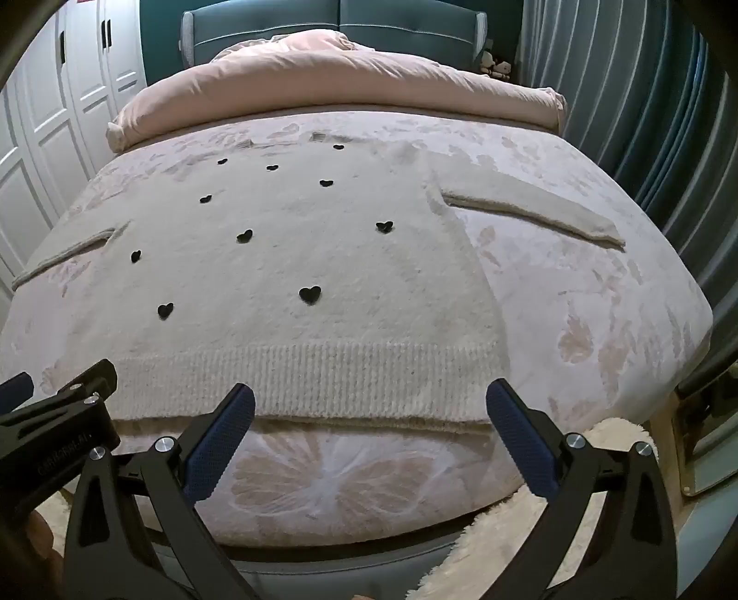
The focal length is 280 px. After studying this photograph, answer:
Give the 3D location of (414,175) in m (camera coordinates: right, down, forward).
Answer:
(0.073, -0.203, 0.427)

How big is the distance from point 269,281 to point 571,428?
329 millimetres

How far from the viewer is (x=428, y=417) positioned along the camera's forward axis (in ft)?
0.653

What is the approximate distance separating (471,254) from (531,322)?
100mm

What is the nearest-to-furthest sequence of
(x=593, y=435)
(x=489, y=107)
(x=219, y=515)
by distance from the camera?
(x=219, y=515) < (x=593, y=435) < (x=489, y=107)

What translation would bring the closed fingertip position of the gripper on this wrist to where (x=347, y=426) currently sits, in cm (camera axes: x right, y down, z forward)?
(-1.8, 5.8, 7.1)

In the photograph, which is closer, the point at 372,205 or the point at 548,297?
the point at 548,297

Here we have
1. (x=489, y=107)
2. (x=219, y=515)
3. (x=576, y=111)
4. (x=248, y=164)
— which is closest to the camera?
(x=219, y=515)

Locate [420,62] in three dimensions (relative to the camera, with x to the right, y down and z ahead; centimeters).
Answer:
(16.3, -76.3, 66.1)

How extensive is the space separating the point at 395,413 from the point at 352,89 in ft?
2.761

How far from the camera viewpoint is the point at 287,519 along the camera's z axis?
0.505 ft

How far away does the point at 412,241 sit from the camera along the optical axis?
0.322 m

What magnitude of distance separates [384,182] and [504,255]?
0.210 metres

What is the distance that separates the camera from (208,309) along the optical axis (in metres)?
0.249

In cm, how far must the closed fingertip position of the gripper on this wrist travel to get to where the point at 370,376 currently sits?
9.7

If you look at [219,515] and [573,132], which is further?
[573,132]

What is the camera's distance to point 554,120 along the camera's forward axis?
2.689ft

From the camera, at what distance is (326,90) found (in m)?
0.655

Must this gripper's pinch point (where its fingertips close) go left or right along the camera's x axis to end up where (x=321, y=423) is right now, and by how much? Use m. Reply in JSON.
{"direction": "left", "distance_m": 0.037}

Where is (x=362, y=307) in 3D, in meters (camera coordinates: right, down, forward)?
(-0.006, 0.006, 0.259)

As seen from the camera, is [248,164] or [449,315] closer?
[449,315]

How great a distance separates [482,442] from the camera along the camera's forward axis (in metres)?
0.193

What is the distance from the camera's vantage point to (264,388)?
0.207 meters

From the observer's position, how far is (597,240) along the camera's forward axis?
0.390 metres

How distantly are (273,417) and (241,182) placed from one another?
37.9 centimetres

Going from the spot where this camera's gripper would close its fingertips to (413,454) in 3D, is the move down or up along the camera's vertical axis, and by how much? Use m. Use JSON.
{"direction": "down", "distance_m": 0.078}

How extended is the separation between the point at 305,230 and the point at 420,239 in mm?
137
